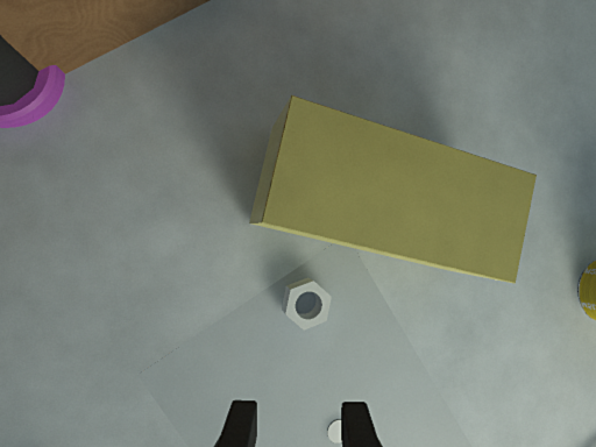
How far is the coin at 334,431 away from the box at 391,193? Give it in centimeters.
23.7 cm.

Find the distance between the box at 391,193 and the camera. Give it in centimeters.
26.1 cm.

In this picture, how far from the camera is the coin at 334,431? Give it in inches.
13.5 in.

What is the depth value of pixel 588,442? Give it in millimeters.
414 mm.

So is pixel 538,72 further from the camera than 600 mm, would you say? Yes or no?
No.

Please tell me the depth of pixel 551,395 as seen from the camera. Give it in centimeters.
40.2 cm.

